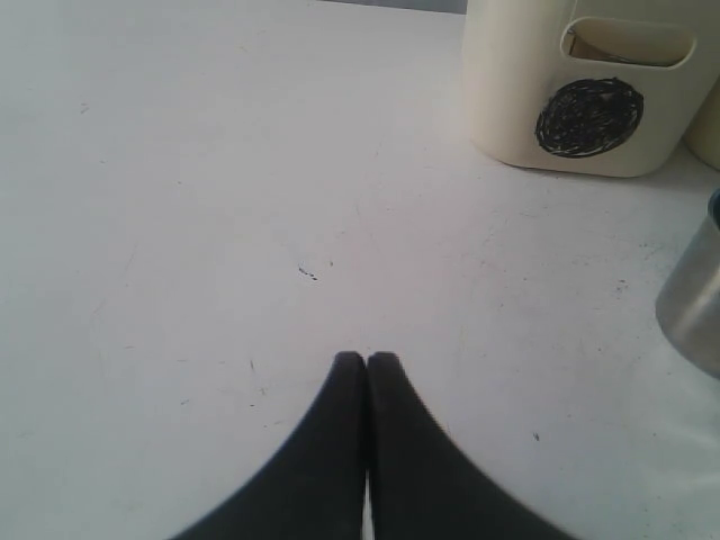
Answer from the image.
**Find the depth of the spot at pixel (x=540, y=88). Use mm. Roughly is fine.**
266 mm.

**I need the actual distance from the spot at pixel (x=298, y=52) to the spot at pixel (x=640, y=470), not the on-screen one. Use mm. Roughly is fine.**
363 mm.

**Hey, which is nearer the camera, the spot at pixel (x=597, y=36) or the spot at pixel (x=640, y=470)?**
The spot at pixel (x=640, y=470).

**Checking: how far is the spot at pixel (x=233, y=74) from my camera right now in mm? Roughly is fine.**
395 mm.

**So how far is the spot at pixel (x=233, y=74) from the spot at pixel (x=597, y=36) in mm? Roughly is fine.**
247 mm.

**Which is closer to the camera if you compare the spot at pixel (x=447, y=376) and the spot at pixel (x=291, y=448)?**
The spot at pixel (x=291, y=448).

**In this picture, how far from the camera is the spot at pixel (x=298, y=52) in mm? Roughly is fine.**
433 mm.

